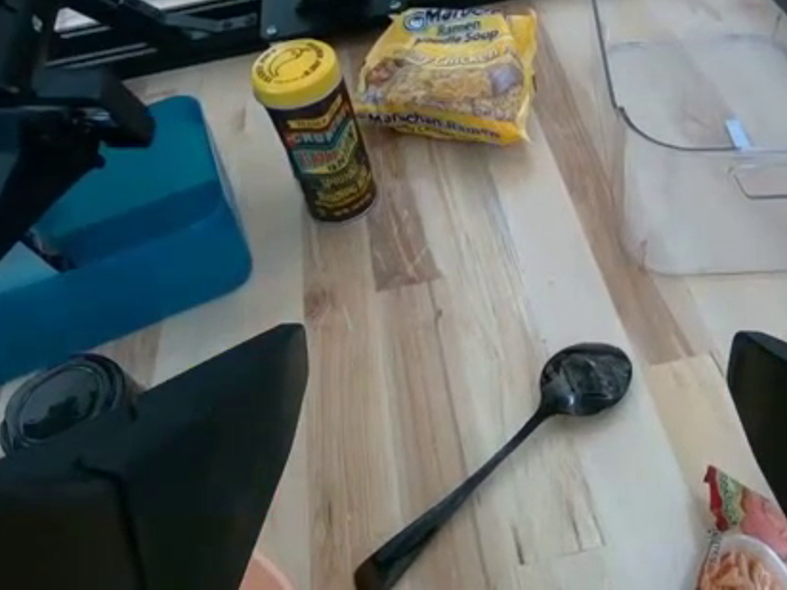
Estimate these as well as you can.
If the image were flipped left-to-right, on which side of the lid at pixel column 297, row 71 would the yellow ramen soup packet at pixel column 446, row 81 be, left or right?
Left.
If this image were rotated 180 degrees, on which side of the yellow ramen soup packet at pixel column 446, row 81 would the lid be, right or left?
Right.
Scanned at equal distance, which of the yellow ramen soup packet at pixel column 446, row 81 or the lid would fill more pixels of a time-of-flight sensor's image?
The yellow ramen soup packet.
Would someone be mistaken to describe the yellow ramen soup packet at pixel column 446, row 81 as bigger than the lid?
No.
